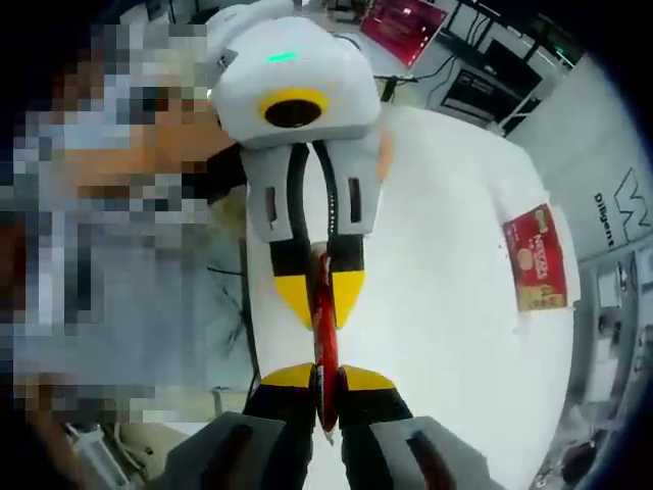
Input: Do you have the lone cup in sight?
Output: Nope
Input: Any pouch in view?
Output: Yep
